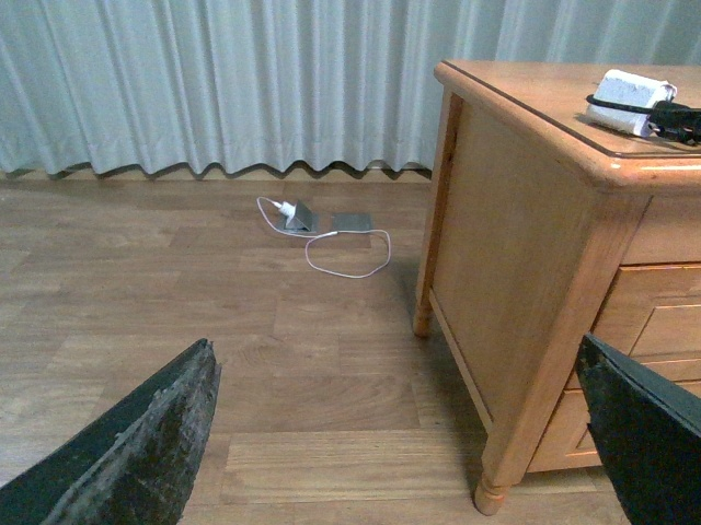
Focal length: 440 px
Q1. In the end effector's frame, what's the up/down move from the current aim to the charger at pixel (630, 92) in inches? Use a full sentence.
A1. Seen from the wrist camera, the charger at pixel (630, 92) sits off the gripper axis vertically, at 0.9 inches up.

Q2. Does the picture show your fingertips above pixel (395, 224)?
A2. No.

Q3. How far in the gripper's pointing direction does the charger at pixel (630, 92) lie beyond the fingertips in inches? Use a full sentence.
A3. Along where the gripper points, the separation between its tips and the charger at pixel (630, 92) is 10.5 inches.

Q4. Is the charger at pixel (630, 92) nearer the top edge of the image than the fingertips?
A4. Yes.

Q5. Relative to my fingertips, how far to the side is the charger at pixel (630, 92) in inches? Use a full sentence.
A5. The arm's lateral step to align the jaws with the charger at pixel (630, 92) is 7.9 inches to the right.

